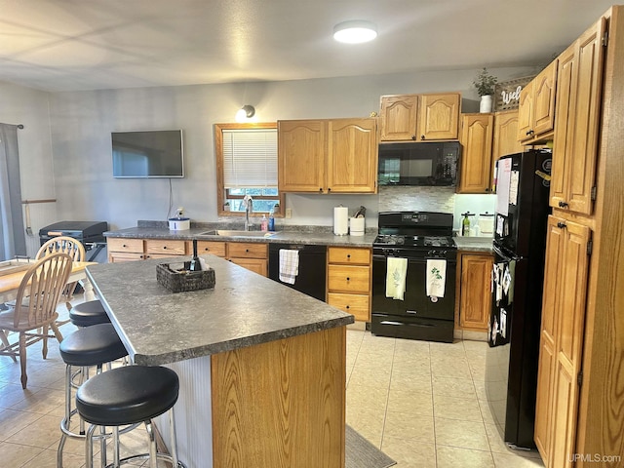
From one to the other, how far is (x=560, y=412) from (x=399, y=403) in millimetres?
1119

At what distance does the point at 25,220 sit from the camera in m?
4.95

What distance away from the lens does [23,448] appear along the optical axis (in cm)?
224

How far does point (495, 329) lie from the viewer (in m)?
2.46

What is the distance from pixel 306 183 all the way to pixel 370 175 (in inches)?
26.9

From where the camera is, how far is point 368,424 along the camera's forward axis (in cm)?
248

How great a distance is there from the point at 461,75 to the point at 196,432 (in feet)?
13.1

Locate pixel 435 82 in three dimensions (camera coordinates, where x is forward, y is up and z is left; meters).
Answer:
(4.19, 1.57, -1.28)

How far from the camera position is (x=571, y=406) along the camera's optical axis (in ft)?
5.38

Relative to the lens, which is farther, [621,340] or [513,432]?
[513,432]

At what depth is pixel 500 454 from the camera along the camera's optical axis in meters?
2.19

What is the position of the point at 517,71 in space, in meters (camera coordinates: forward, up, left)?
(3.99, 1.60, -2.02)

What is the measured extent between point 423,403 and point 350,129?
8.69ft

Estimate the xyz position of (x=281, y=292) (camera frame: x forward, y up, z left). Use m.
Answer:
(1.99, -0.29, 0.15)

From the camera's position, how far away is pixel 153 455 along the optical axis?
1547 mm

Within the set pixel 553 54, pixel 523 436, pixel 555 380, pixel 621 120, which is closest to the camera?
pixel 621 120

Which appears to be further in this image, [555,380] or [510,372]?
[510,372]

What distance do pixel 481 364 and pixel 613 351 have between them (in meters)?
1.95

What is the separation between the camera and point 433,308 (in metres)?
3.73

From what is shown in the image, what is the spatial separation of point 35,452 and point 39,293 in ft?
3.73

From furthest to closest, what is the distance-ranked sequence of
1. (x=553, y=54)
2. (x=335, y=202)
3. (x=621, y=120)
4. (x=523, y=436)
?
(x=335, y=202) → (x=553, y=54) → (x=523, y=436) → (x=621, y=120)

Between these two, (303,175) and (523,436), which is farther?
(303,175)

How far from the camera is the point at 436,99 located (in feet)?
12.6
